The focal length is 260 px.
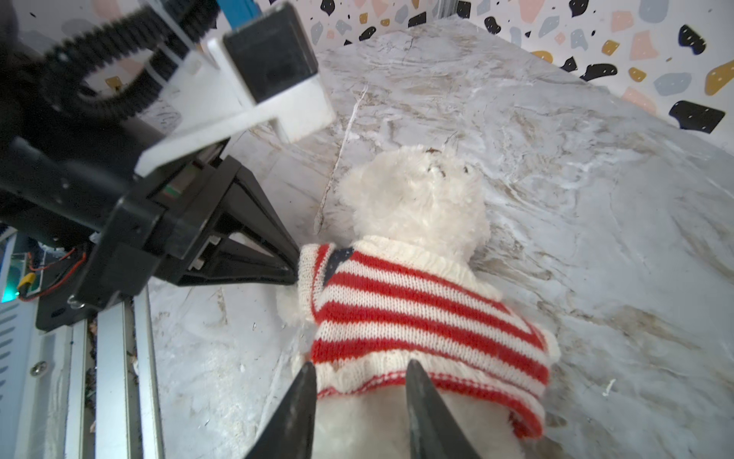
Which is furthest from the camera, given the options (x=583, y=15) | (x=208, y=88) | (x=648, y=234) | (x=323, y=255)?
(x=583, y=15)

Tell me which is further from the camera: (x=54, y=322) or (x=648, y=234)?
(x=648, y=234)

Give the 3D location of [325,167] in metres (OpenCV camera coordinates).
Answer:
(-0.047, -0.072, 0.337)

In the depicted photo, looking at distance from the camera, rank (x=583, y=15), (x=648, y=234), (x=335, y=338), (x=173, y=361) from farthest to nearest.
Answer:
(x=583, y=15)
(x=648, y=234)
(x=173, y=361)
(x=335, y=338)

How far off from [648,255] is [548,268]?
10.9 centimetres

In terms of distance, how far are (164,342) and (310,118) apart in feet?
0.74

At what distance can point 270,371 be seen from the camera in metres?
0.21

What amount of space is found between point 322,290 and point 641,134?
1.650 ft

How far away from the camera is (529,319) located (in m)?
0.23

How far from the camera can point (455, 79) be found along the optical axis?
0.46 metres

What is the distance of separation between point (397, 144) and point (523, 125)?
0.634ft

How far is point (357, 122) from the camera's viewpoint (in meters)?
0.39

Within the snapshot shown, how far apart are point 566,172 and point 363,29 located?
52.1 cm

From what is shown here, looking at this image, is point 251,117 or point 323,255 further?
point 323,255

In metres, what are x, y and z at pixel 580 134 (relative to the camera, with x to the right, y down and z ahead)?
(0.315, -0.123, 0.371)

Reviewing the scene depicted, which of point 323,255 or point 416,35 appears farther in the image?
point 416,35

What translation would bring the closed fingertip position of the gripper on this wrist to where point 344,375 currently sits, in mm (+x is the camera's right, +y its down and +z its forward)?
(-7, 17, 31)

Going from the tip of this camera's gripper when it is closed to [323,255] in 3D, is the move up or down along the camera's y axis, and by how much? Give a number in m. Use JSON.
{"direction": "up", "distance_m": 0.032}

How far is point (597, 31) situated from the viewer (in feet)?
1.47

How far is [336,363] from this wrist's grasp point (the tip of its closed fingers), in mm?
39

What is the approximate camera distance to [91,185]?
0.11m

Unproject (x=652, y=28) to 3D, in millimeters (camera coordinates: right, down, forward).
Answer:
(446, -283, 396)

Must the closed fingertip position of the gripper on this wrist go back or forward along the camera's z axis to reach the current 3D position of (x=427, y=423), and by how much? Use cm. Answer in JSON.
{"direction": "back", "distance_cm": 2.8}

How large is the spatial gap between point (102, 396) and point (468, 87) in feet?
1.88

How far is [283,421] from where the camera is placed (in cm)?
6.7

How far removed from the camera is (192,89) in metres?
0.11

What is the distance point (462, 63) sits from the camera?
48.8 centimetres
